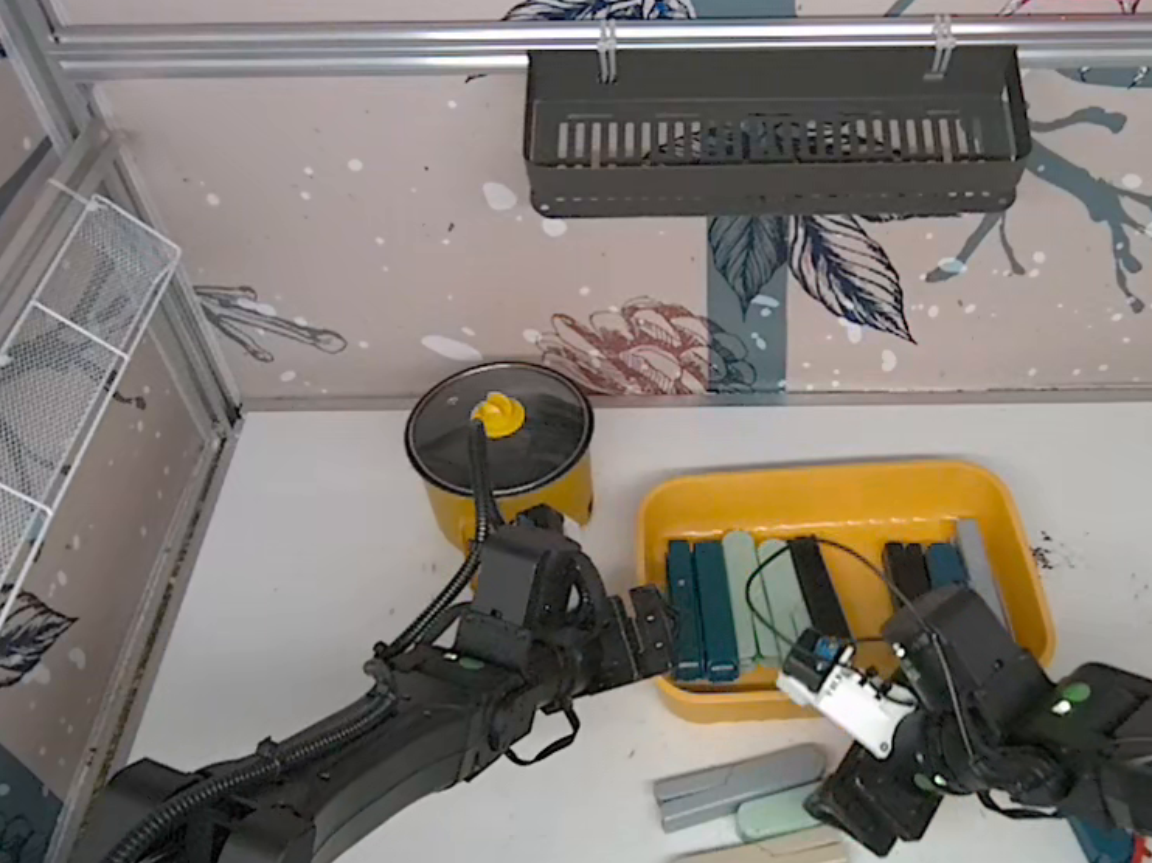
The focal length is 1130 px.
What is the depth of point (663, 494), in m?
1.081
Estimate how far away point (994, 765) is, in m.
0.639
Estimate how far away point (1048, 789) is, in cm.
60.7
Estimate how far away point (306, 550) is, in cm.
111.4
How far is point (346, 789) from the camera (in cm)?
53.7
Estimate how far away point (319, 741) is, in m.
0.558
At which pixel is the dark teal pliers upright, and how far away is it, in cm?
(687, 558), 106.9 cm
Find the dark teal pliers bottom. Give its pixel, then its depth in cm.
(713, 565), 106.4 cm
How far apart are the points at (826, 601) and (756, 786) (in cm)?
19.2
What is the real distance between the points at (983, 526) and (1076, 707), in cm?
46.7
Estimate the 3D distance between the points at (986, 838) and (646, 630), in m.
0.334
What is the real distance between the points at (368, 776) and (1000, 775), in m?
0.345
